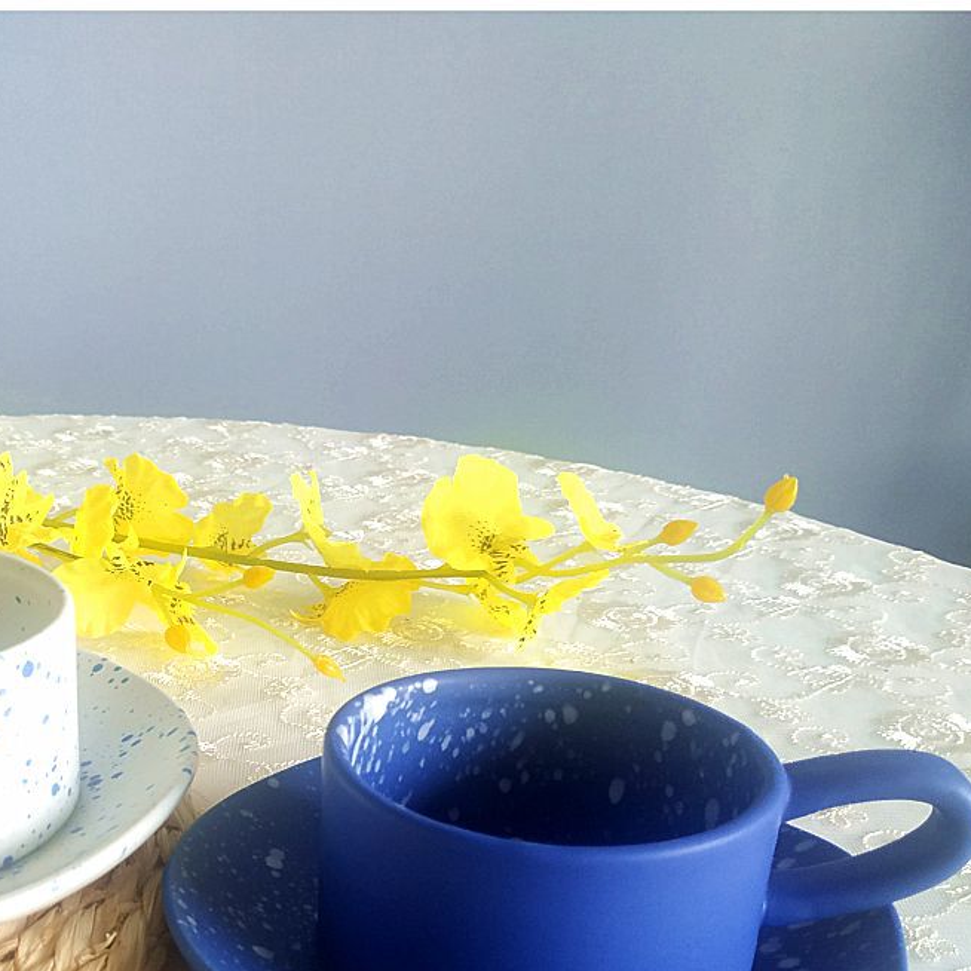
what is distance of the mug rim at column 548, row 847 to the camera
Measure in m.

About 0.429m.

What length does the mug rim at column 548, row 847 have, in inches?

Approximately 3.5in.

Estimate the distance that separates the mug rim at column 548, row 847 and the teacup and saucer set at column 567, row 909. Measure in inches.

~0.5in

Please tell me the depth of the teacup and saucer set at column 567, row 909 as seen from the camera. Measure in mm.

It's about 433mm away.

